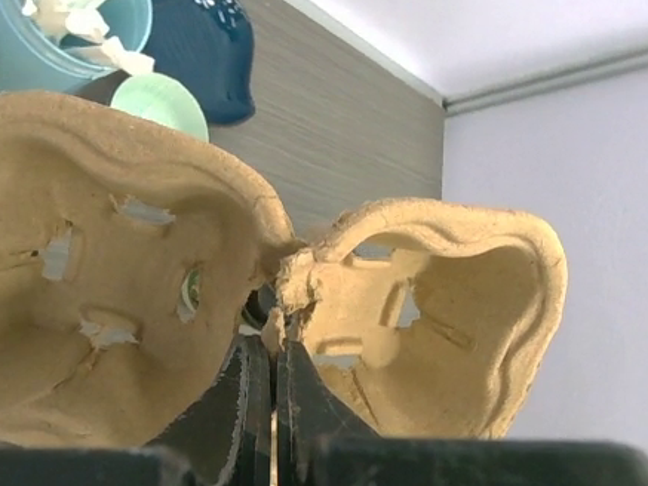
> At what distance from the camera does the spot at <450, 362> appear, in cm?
Somewhere near 21.1cm.
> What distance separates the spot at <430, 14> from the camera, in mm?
The camera is 853mm from the spot at <430, 14>.
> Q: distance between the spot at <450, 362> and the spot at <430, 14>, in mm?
Looks like 747mm.
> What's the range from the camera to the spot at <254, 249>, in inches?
Close to 6.0in.
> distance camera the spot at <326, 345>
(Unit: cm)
Estimated at 19.4cm.
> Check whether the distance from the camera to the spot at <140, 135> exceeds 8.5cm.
yes
